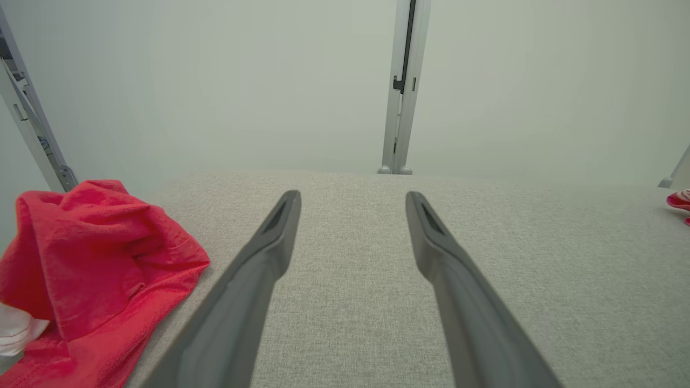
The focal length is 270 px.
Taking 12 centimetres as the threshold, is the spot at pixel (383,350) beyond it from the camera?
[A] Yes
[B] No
A
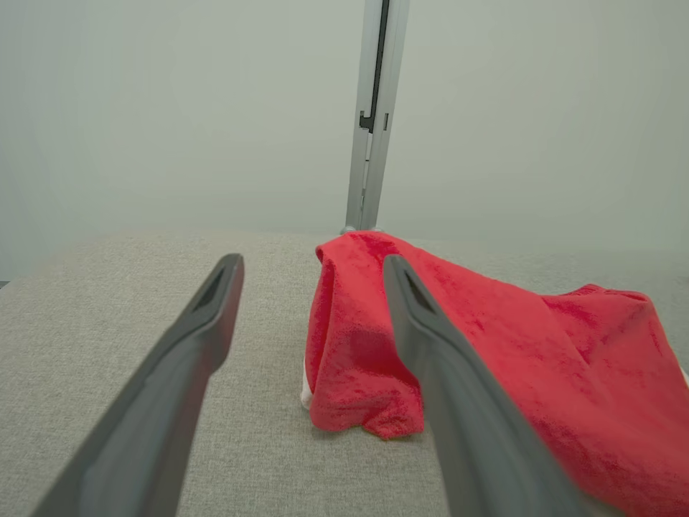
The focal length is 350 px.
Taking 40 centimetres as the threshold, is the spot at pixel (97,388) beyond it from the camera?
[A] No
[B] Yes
A
